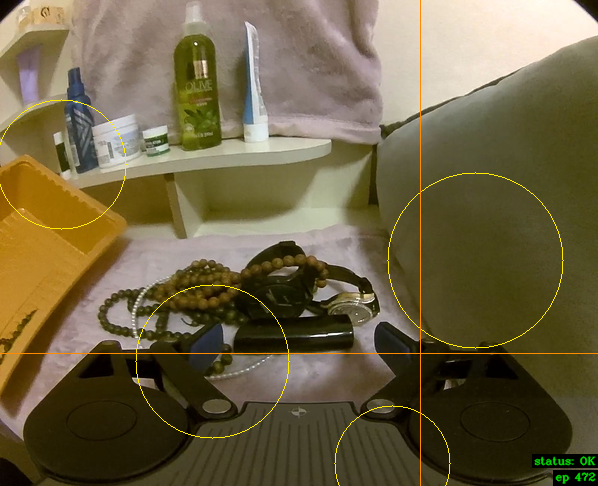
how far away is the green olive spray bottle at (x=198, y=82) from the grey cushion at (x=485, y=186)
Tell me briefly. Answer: Best guess: 10.7 inches.
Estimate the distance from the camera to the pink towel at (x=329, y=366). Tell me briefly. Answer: 6.5 inches from the camera.
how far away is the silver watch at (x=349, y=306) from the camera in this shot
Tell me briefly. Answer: Somewhere near 7.1 inches.
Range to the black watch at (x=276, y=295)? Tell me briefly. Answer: Looks like 7.3 inches.
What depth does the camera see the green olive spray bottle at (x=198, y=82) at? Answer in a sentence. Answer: Its depth is about 9.2 inches.
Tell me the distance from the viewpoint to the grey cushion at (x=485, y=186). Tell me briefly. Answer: Approximately 5.0 inches.
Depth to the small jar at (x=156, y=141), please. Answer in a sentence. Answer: Its depth is about 10.7 inches.
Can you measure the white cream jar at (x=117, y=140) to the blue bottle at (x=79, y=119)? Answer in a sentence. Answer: That's roughly 3.1 inches.
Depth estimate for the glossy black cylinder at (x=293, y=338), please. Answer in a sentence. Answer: I'd say 6.7 inches.
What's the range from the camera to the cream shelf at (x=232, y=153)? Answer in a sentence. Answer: It's about 9.8 inches away.
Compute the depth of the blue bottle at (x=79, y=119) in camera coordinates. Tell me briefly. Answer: Roughly 9.5 inches.
